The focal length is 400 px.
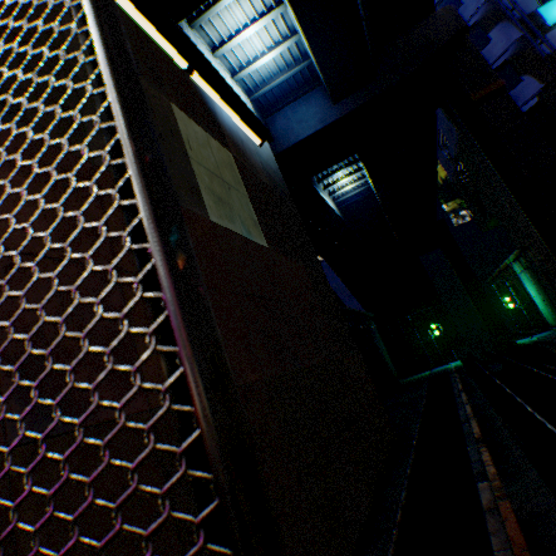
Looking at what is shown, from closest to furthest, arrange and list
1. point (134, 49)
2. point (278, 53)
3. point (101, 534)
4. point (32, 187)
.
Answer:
point (101, 534), point (32, 187), point (134, 49), point (278, 53)

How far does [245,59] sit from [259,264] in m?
11.5

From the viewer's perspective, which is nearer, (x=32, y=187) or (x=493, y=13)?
(x=32, y=187)

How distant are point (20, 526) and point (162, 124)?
7767mm

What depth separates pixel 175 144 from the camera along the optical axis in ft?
24.4

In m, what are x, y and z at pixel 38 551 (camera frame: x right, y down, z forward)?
(-0.29, 0.32, 0.49)

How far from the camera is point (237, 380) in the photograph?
593 centimetres

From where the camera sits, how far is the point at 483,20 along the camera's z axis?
22202 mm

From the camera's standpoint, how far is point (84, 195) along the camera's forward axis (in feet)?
14.2

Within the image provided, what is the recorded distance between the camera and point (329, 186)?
102ft

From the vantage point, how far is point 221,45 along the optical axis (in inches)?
582

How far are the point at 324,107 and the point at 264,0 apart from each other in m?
6.12

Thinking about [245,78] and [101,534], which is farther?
[245,78]

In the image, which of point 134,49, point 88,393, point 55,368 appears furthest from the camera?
point 134,49

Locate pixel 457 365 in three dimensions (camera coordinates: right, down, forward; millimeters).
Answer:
(13329, 6391, 33026)

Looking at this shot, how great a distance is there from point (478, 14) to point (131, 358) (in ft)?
89.0

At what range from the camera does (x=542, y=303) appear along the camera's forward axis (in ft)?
110

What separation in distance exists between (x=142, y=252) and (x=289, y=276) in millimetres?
10457

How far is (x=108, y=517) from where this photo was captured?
3152 millimetres

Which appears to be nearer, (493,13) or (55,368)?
(55,368)

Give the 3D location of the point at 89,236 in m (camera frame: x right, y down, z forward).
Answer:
(-2.06, -0.46, 4.14)

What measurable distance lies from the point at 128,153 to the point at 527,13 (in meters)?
28.1

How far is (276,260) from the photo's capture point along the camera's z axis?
10.5m
